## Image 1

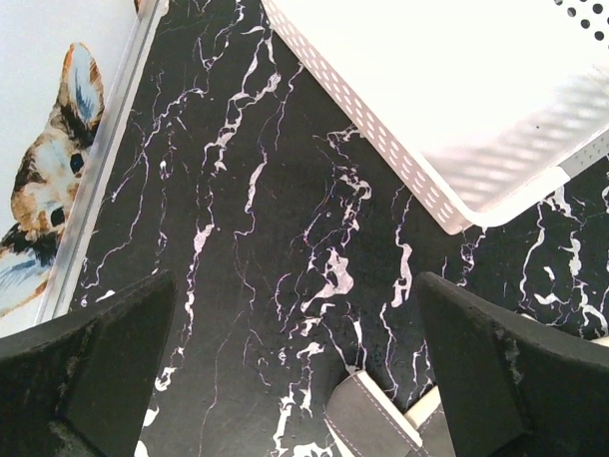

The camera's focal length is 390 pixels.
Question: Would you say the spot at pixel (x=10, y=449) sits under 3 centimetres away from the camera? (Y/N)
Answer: N.

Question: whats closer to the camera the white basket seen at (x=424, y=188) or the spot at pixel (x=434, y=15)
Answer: white basket seen at (x=424, y=188)

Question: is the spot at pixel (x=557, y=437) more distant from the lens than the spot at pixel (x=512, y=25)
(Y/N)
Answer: N.

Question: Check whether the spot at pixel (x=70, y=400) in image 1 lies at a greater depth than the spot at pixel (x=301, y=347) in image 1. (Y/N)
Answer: N.

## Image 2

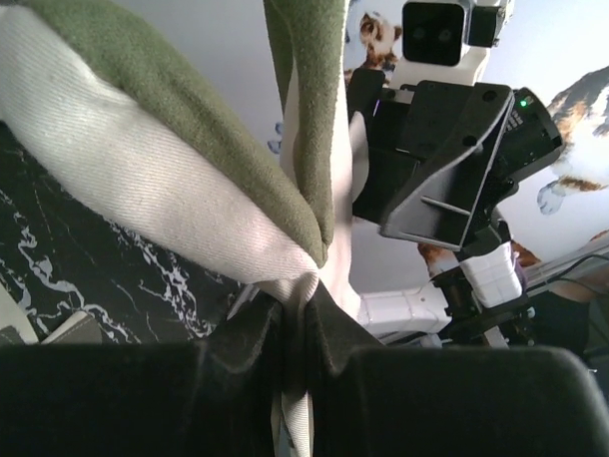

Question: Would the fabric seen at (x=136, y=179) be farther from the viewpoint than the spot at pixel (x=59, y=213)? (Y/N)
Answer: N.

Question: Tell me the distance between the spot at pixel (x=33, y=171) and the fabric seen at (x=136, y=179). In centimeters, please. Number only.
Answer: 44.1

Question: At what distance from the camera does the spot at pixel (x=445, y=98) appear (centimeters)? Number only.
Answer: 25.1

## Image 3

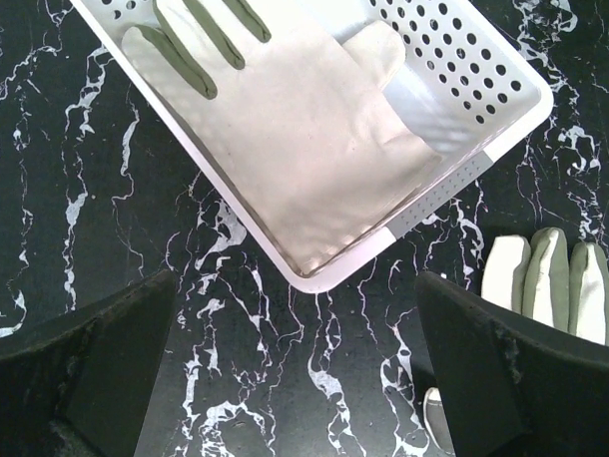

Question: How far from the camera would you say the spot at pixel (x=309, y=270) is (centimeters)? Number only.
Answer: 27.7

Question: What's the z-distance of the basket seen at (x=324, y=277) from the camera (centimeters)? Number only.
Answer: 22.3

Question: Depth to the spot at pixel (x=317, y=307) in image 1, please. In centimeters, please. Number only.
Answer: 32.3

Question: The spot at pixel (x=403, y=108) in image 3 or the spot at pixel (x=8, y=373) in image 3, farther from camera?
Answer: spot at pixel (x=403, y=108) in image 3

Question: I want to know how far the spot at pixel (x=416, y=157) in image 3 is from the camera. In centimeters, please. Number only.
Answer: 27.5

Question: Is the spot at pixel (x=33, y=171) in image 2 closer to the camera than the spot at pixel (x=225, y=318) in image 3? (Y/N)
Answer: N.

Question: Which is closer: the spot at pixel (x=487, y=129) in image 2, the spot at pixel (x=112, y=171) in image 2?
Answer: spot at pixel (x=112, y=171) in image 2

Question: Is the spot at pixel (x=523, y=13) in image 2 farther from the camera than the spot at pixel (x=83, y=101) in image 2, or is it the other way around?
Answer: spot at pixel (x=523, y=13) in image 2

